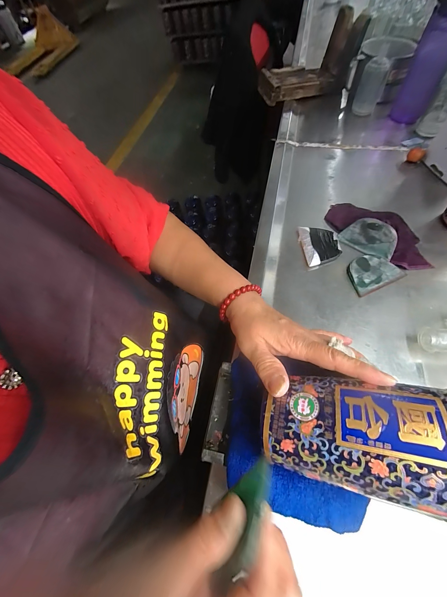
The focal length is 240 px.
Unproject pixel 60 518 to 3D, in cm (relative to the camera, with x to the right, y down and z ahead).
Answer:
(-11.0, 14.8, 16.4)

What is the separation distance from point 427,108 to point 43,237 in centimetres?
80.8

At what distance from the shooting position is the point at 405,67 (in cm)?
57.7

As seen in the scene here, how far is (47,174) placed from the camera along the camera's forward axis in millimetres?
193

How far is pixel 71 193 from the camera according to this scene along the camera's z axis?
0.689ft

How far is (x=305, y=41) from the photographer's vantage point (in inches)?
42.17

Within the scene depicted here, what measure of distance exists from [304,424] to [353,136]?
2.333 ft

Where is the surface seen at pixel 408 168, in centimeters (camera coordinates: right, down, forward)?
(39.3, -27.6, 51.6)

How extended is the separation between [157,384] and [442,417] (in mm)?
218

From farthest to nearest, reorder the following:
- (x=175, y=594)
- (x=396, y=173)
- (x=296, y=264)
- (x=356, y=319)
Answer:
(x=396, y=173) > (x=296, y=264) > (x=356, y=319) > (x=175, y=594)

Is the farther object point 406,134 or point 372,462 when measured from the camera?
point 406,134

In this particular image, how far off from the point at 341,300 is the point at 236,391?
208 millimetres

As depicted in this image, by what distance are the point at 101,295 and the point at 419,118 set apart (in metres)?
0.806

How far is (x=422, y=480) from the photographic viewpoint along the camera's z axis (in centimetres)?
15.3

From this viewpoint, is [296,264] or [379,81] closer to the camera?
[296,264]

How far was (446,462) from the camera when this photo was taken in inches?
5.90

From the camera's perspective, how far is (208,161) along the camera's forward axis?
1.698 metres

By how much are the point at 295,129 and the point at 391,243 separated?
1.711 feet

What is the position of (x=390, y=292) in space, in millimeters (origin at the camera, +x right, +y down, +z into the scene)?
(251, -9, 367)

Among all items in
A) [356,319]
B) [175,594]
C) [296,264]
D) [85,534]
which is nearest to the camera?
[175,594]

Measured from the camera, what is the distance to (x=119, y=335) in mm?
206

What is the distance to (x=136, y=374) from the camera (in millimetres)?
213

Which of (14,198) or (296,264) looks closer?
(14,198)
